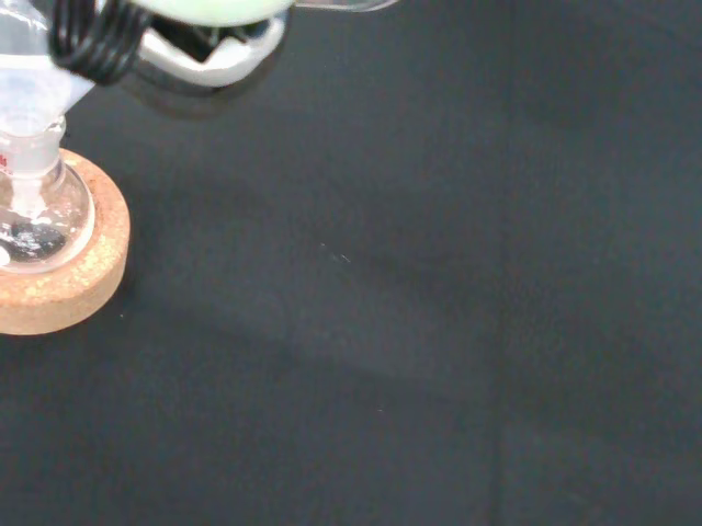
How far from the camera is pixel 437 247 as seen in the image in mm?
386

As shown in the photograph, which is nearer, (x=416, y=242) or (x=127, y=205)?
(x=127, y=205)

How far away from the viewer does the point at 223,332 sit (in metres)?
0.314

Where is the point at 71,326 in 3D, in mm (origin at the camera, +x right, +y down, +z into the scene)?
(-121, 27, 291)

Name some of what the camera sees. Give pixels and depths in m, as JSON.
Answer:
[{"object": "flask", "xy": [32, 215], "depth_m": 0.258}]

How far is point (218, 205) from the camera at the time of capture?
347mm

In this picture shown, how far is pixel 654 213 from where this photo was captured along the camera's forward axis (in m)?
0.472

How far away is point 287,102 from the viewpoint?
399 mm

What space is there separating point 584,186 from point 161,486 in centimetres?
33.1

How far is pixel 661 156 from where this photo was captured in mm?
507

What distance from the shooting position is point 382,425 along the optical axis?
320mm

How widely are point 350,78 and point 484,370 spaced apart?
203 mm

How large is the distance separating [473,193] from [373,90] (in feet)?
0.303

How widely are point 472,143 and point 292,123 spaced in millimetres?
123

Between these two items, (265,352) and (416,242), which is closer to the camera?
(265,352)

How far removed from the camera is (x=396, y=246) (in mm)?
376

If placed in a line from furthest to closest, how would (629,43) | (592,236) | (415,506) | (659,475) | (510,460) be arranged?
(629,43), (592,236), (659,475), (510,460), (415,506)

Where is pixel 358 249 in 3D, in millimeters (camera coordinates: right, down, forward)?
(2, -8, 365)
